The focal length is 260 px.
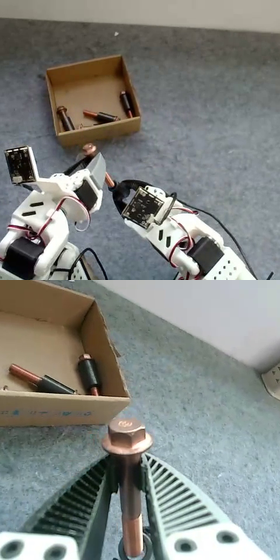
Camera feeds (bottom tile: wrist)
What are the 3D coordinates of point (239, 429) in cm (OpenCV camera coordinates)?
(17.7, 1.7, 47.2)

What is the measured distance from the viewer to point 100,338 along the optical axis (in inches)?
12.46

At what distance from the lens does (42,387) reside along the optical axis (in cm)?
26.5

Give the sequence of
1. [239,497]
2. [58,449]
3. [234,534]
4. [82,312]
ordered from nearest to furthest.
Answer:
1. [234,534]
2. [58,449]
3. [82,312]
4. [239,497]

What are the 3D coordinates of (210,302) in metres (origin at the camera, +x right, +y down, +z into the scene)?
(0.135, -0.224, 0.508)

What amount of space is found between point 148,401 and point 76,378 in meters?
0.106

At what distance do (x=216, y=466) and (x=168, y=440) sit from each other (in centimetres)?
8.9

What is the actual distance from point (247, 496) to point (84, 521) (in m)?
0.354

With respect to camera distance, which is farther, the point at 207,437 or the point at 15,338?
the point at 207,437

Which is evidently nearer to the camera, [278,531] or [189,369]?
[278,531]

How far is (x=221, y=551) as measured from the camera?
7.2 cm

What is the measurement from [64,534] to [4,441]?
173mm

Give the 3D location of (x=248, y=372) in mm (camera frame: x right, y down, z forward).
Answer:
(263, -115, 643)

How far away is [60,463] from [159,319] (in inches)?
14.67

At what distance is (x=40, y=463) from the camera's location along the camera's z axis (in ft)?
0.777

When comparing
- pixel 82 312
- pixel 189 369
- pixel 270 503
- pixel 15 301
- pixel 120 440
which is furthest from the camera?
pixel 189 369

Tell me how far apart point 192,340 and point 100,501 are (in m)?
0.512

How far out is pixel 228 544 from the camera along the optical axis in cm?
7.6

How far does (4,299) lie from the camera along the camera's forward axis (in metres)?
0.278

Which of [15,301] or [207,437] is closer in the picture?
[15,301]

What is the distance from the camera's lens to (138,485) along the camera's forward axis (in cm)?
11.4

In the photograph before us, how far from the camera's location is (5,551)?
0.071m

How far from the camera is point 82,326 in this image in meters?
0.346
